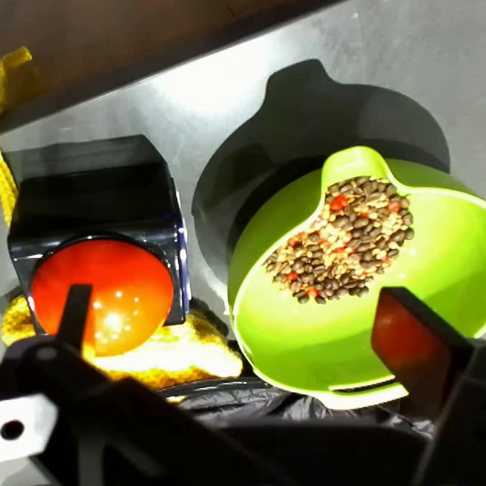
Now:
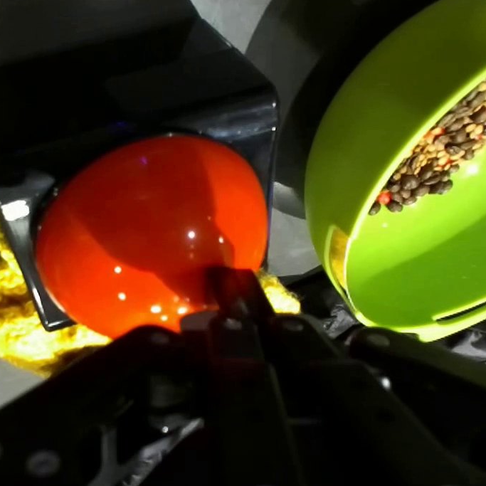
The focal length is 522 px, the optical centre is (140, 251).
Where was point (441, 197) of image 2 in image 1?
[360, 299]
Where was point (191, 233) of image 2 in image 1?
[116, 295]
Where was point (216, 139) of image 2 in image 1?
[137, 243]
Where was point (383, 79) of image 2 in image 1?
[267, 216]
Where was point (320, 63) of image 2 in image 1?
[253, 195]
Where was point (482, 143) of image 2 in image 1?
[389, 263]
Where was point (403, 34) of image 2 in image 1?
[286, 189]
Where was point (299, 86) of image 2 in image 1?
[239, 207]
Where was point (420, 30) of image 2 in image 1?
[292, 190]
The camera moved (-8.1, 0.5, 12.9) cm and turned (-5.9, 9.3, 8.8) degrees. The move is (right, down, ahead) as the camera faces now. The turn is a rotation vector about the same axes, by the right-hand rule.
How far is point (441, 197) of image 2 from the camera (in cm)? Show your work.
Same point in image 1: (360, 299)
Lens distortion: small
Without the rotation = (360, 299) rotated by (5.9, -9.3, -8.8) degrees = (266, 218)
Shift in x = 266 − 441 = -175 px
Pixels from centre = 266 − 140 = 126 px
Depth = (focal length × move right − pixels from centre × move ahead) / shift = (522 × (-8.1) − 126 × 12.9) / (-175) = (-4228.2 − 1625.4) / (-175) = -5853.6 / (-175) = 33.4 cm
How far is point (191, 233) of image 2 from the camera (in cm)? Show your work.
Same point in image 1: (116, 295)
Lens distortion: small
Without the rotation = (116, 295) rotated by (5.9, -9.3, -8.8) degrees = (33, 251)
Shift in x = 33 − 191 = -158 px
Pixels from centre = 33 − 140 = -107 px
Depth = (focal length × move right − pixels from centre × move ahead) / shift = (522 × (-8.1) − (-107) × 12.9) / (-158) = (-4228.2 − (-1380.3)) / (-158) = -2847.9 / (-158) = 18.0 cm
